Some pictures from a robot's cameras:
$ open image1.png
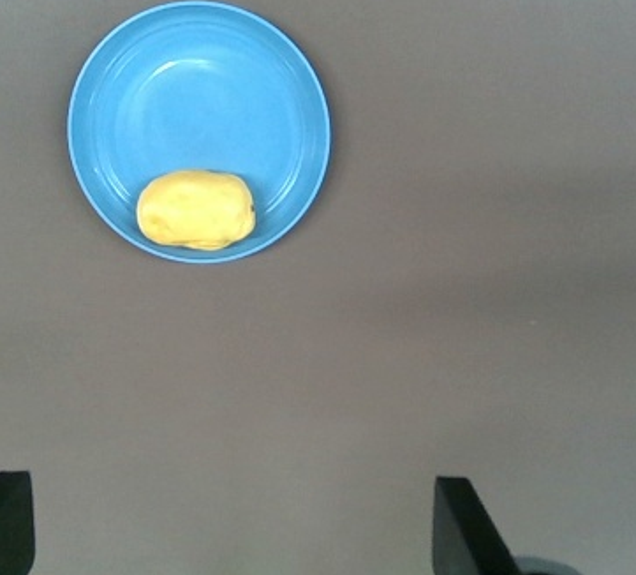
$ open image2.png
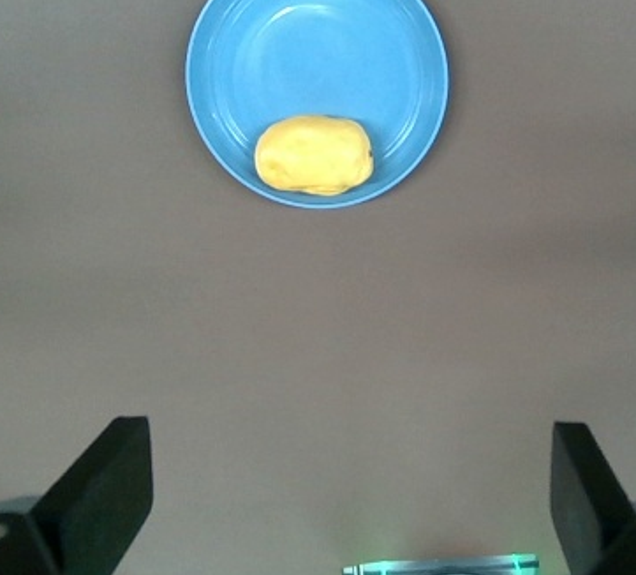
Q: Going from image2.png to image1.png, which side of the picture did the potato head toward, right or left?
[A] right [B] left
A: [B]
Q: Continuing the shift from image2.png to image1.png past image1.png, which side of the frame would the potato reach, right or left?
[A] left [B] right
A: [A]
